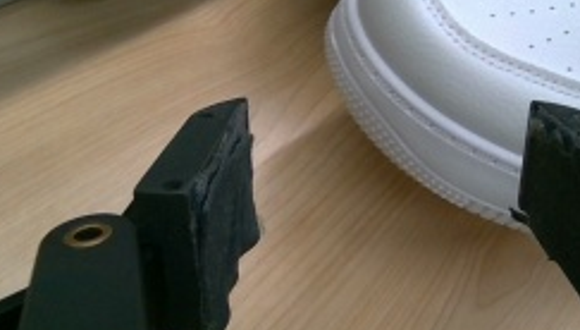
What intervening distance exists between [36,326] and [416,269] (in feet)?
0.603

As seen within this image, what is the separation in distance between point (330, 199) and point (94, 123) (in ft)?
0.334

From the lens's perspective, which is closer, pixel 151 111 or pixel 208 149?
pixel 208 149

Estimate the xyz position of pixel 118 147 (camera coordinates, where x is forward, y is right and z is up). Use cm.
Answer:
(21.3, -6.8, 0.8)

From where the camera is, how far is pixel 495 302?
0.733ft

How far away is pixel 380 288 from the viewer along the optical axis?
0.701ft

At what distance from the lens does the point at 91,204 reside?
0.200m

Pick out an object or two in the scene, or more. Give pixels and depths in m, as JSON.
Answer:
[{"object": "white toe cap", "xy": [497, 49], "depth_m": 0.149}]

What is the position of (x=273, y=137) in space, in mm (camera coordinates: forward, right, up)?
(234, -7, 13)

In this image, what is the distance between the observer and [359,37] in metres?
0.170

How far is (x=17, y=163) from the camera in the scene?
201 mm

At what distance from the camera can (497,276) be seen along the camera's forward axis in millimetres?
230

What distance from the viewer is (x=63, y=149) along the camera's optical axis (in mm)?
207

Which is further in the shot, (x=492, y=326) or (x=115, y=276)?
(x=492, y=326)

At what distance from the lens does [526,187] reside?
10.2 cm

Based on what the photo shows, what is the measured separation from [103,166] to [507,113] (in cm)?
15.0

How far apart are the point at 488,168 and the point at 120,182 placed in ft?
0.446

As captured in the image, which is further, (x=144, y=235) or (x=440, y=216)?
(x=440, y=216)
